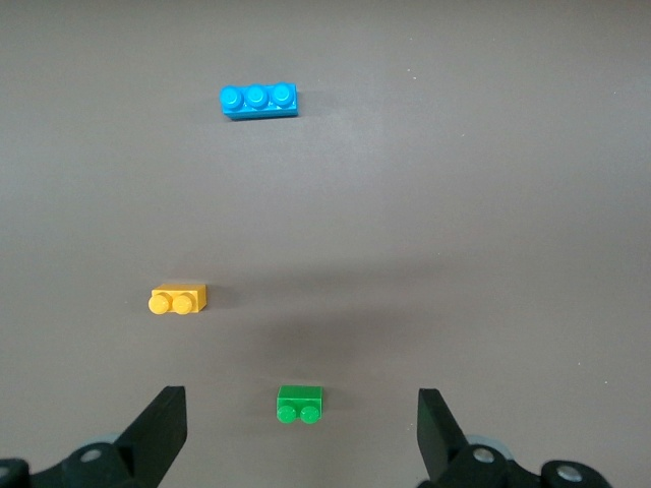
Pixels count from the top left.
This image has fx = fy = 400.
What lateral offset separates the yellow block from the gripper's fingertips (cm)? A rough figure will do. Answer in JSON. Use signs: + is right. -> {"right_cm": -18}
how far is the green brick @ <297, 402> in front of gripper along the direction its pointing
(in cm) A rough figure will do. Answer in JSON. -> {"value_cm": 37}
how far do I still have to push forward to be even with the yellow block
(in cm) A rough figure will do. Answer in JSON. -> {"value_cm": 36}
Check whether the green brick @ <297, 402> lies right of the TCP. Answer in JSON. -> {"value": false}
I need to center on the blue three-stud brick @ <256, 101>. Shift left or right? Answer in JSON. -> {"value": "left"}
